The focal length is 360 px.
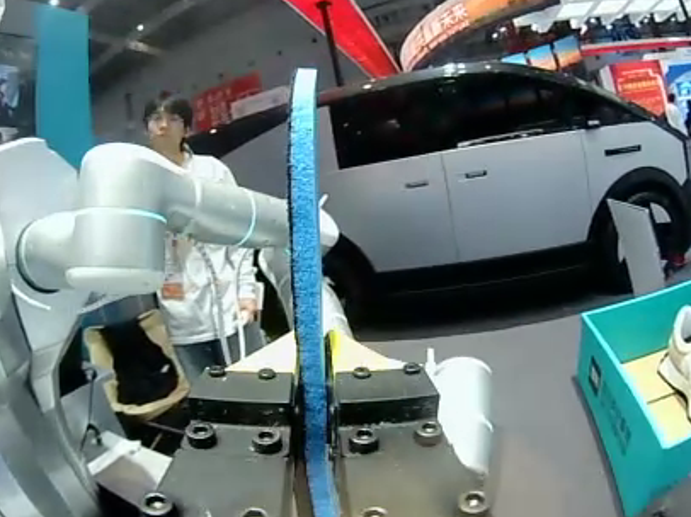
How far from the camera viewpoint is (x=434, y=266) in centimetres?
261.3

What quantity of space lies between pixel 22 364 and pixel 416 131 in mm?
2525

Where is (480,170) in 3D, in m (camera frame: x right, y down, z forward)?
(0.943, -0.575, 2.317)

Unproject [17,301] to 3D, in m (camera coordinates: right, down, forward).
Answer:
(-0.523, 0.099, 0.405)

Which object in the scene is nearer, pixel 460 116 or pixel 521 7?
pixel 460 116

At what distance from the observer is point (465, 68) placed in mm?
2204

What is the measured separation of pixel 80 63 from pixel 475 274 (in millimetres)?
3306

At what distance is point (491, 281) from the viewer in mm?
2504

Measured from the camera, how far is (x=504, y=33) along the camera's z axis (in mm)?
4877

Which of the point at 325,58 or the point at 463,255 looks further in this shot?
the point at 325,58

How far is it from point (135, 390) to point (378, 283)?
6.153 feet

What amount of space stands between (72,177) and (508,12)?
258.86 inches

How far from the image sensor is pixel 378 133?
2.52 m

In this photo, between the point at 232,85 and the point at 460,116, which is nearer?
the point at 460,116

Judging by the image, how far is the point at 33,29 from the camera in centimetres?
133.3

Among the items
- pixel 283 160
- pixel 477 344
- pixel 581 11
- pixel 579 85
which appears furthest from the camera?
pixel 581 11

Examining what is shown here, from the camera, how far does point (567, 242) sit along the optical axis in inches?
89.37

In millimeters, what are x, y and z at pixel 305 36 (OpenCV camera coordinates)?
(-665, -3938, 5536)

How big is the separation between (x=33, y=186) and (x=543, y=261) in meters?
2.76

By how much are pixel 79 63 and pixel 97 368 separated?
2.18 m

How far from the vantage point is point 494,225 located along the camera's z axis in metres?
2.40

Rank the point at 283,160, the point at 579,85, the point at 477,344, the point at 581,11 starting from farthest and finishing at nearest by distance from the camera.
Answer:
the point at 581,11
the point at 283,160
the point at 579,85
the point at 477,344

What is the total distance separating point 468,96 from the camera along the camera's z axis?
7.377 feet
